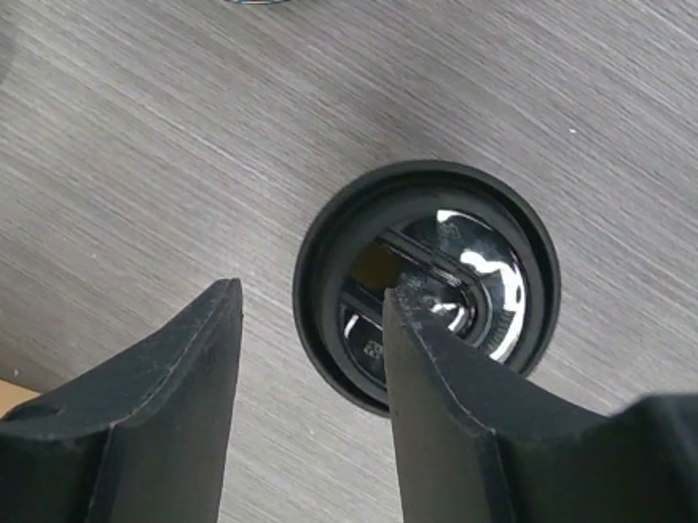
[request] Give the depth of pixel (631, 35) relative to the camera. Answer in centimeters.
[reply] Roughly 29.7 cm from the viewpoint.
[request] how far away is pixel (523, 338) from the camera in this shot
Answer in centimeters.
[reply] It's roughly 20.0 cm from the lens.
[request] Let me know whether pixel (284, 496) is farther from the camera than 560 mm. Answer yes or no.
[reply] no
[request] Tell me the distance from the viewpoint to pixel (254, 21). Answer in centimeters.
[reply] Its depth is about 29.3 cm.
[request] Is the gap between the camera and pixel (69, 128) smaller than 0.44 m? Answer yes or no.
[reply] yes
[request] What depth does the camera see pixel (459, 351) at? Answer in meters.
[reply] Pixel (459, 351) sits about 0.101 m away.
